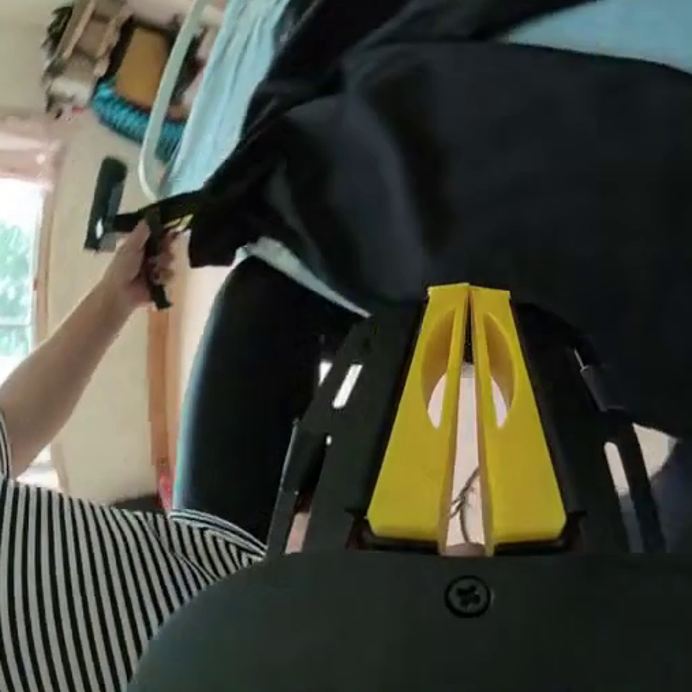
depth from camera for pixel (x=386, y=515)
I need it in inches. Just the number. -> 2.6
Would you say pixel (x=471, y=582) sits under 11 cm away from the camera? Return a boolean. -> true
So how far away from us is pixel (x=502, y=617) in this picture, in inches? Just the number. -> 1.7
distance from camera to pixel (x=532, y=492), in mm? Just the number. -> 62
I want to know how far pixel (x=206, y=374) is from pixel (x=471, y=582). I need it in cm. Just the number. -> 51.7
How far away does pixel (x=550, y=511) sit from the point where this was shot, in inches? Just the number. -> 2.3
